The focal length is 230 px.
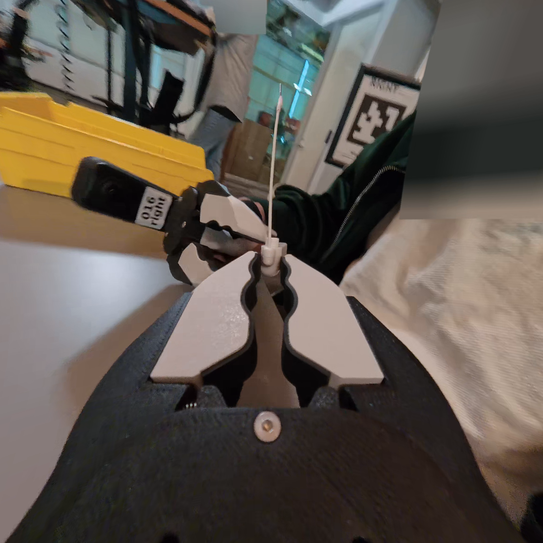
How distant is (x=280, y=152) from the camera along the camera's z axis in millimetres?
4515

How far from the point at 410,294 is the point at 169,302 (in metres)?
0.266

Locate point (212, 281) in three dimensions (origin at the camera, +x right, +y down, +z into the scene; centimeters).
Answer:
(-2.6, 0.4, 10.1)

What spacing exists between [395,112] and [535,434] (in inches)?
37.01

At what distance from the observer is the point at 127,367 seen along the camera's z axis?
0.067 meters

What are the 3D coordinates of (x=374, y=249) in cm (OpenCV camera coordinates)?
(13.4, -2.9, 29.7)

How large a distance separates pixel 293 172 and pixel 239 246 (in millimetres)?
3940

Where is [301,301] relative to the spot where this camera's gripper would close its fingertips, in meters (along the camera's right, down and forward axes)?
(0.013, 0.022, -0.054)

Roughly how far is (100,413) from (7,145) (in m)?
0.421

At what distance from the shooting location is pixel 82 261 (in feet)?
0.829

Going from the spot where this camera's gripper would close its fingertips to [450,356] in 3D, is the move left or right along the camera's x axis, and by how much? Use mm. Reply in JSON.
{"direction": "right", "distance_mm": 167}

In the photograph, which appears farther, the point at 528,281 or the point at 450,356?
the point at 450,356

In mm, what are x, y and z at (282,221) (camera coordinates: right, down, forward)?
(20, -89, 402)

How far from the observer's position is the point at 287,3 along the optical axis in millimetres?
3132

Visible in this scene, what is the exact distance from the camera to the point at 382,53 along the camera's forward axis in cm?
240.0

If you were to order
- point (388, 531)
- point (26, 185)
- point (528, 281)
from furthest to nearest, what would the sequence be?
point (26, 185) > point (528, 281) > point (388, 531)

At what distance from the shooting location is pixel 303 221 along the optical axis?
41.5 cm

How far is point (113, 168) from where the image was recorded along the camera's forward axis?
0.631ft

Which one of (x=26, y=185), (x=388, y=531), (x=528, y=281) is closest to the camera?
(x=388, y=531)

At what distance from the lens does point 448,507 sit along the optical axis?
3.9 cm

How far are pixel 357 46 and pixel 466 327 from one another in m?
3.875

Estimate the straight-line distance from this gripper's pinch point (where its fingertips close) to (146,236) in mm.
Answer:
271

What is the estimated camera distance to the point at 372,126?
81.8 cm

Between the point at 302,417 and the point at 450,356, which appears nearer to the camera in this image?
the point at 302,417

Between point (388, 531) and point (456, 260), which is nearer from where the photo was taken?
point (388, 531)

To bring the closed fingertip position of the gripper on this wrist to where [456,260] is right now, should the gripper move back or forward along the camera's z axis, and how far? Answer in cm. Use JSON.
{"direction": "forward", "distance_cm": 7.4}

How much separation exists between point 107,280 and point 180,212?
0.356 ft
